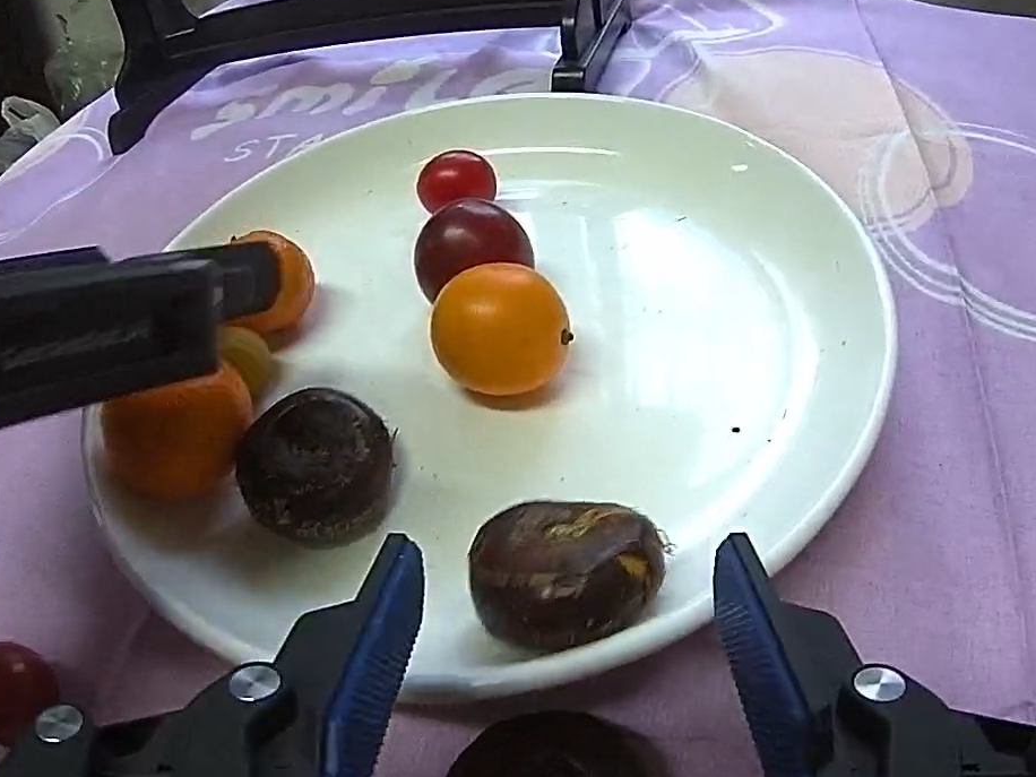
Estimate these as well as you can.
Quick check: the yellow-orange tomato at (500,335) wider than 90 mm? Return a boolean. False
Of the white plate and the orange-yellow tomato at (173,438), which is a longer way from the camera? The white plate.
